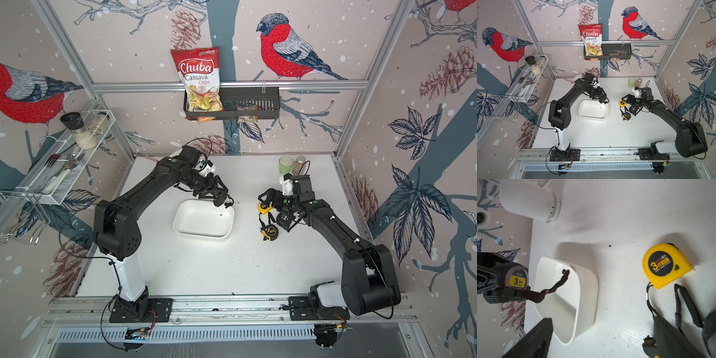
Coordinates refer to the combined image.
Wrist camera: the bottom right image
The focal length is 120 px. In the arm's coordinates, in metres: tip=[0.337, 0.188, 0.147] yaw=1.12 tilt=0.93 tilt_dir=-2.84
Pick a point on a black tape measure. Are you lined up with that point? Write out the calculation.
Black tape measure: at (516, 278)
Where the gripper would land if it went straight down: (662, 299)
Offset right in the image ≈ -0.158 m
Offset up in the image ≈ 0.029 m
Image right, in the arm's axes = (cos(yaw), sin(yaw)) = (cos(1.12), sin(1.12)) = (0.436, 0.900)
Image up, in the arm's axes = (-sin(yaw), cos(yaw)) = (-0.900, 0.436)
Move = offset right × image right + offset up × image up = -0.158 × (0.436, 0.900) + 0.029 × (-0.900, 0.436) = (-0.095, -0.130) m
Goal = tip + move = (0.337, 0.188) + (-0.095, -0.130) = (0.242, 0.058) m
Length of the move = √((-0.095)² + (-0.130)²) = 0.161 m
Lined up (within 0.02 m)? 0.161 ≥ 0.02, so no
